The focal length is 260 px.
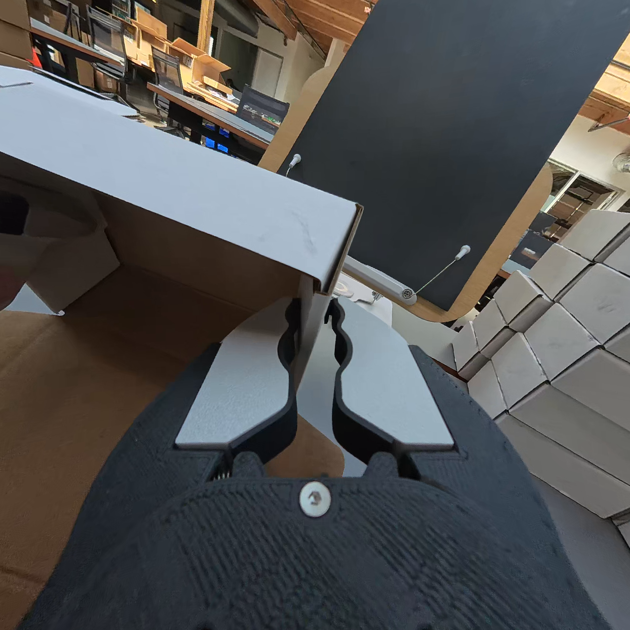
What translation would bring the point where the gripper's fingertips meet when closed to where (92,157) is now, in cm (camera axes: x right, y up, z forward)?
(-7.4, 4.5, -5.7)

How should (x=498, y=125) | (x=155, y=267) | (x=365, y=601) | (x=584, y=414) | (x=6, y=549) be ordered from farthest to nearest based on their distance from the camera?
1. (x=498, y=125)
2. (x=584, y=414)
3. (x=155, y=267)
4. (x=6, y=549)
5. (x=365, y=601)

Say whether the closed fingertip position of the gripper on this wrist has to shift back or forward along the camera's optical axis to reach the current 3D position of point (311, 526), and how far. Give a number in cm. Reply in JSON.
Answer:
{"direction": "back", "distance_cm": 9.8}

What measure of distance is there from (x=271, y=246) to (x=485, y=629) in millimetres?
87

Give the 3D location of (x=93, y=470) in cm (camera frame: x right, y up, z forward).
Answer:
(-12.5, -8.8, 14.9)

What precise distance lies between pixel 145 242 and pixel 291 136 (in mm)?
280

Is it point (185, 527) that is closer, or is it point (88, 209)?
point (185, 527)

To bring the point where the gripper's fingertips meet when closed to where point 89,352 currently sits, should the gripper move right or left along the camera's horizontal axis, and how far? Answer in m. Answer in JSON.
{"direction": "left", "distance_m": 0.145}

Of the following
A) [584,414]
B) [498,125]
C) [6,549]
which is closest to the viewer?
[6,549]

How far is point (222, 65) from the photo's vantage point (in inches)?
156.59

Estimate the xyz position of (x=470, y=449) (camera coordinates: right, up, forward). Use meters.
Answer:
(0.036, -0.032, 0.062)

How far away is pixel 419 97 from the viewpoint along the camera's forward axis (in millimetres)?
335

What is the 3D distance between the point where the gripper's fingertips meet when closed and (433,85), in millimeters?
369

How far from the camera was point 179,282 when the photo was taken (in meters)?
0.207

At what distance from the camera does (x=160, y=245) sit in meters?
0.184

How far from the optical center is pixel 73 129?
95 millimetres

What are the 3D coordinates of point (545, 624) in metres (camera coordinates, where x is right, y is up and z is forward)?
(0.032, -0.043, 0.037)

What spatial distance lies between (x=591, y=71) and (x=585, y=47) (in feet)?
0.100

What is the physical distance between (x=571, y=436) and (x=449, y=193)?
0.971ft

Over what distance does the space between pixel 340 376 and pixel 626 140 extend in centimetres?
799.0

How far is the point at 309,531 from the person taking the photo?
46 mm

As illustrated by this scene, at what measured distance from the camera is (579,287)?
0.293 meters

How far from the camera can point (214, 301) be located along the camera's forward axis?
21.3 centimetres

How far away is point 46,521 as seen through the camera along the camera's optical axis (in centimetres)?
13.4

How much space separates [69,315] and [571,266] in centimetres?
50.5

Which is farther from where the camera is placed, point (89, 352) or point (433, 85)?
point (433, 85)

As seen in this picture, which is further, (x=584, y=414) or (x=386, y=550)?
(x=584, y=414)
